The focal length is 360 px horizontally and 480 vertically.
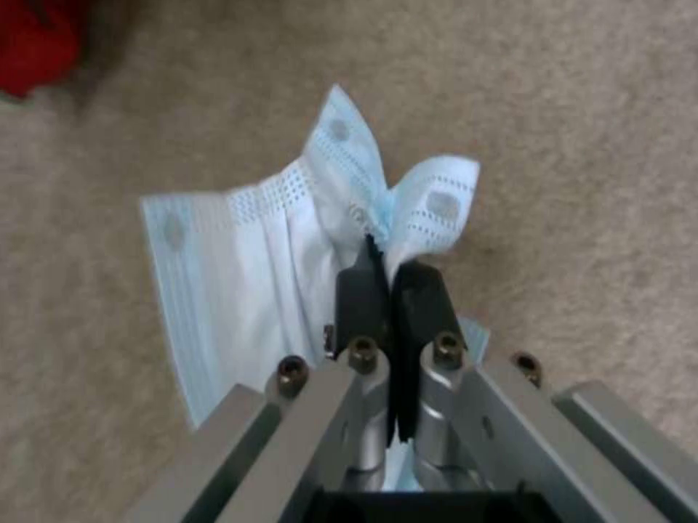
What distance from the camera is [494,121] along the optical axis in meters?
0.13

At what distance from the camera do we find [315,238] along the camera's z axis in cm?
13.0

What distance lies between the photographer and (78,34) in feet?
0.40

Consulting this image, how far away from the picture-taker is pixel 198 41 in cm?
13.2

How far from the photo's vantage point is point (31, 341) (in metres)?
0.14

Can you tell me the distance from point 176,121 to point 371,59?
7.5cm

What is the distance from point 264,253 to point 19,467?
0.12 m

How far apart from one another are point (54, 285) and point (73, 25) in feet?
0.24

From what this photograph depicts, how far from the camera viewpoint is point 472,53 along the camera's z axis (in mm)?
128

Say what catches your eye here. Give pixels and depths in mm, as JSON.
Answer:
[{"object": "pale blue face mask", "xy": [291, 240], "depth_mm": 131}]

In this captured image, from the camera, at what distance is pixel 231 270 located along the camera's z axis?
5.16 inches

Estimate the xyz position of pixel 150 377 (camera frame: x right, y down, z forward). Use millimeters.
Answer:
(-77, 33, 137)

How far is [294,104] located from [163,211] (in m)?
0.06

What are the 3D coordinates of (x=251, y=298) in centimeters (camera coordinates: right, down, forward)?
(-3.6, 1.0, 13.1)

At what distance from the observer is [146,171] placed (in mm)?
134
